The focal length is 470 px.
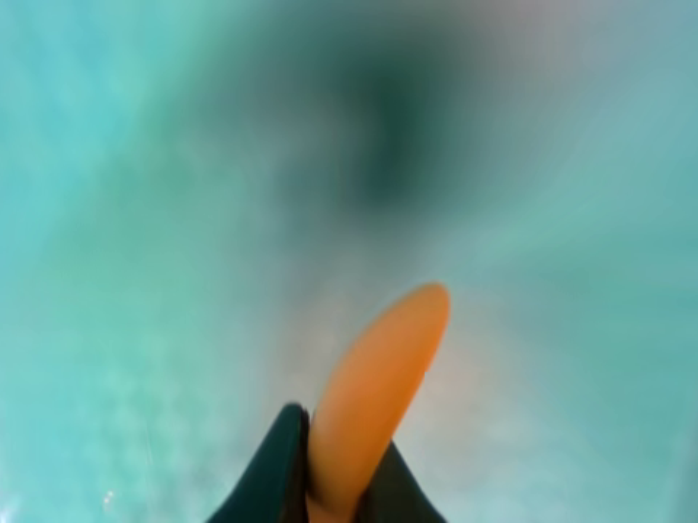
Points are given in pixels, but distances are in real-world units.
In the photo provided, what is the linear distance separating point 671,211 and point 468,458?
88mm

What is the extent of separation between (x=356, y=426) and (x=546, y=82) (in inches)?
3.26

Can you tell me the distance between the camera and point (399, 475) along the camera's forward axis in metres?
0.065

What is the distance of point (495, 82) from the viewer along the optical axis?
0.347 feet

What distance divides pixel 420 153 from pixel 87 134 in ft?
0.285

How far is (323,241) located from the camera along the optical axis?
0.406 ft

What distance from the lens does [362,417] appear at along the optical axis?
3.29 inches

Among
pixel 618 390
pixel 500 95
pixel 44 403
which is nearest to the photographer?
pixel 500 95

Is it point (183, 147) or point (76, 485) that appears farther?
point (76, 485)

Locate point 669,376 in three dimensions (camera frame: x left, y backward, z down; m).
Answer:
(-0.085, -0.128, 0.031)

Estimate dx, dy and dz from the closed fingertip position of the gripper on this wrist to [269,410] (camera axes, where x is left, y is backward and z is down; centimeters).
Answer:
(2.0, -5.2, 1.2)

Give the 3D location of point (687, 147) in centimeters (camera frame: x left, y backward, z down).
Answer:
(-7.5, -10.7, -2.5)

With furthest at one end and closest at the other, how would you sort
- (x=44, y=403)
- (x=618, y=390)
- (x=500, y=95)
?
(x=44, y=403)
(x=618, y=390)
(x=500, y=95)

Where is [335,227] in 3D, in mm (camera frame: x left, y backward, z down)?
(4, -122, -9)

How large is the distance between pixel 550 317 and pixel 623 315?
0.018 m

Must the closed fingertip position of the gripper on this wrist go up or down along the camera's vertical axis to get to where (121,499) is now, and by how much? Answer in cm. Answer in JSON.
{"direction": "down", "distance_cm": 5.6}

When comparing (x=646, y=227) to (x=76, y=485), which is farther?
(x=76, y=485)

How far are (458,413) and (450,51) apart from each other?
3.88 inches

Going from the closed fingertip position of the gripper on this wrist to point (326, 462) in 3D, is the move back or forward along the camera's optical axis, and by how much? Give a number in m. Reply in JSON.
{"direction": "back", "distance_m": 0.022}

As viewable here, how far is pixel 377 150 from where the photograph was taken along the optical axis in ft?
0.375

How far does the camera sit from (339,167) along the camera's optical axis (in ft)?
0.382

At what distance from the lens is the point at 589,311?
124 millimetres

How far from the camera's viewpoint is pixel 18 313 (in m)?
0.147

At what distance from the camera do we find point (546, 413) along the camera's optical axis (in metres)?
0.137

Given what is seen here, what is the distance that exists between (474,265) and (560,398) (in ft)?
0.157

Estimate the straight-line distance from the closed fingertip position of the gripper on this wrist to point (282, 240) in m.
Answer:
0.052

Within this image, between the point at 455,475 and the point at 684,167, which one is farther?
the point at 455,475
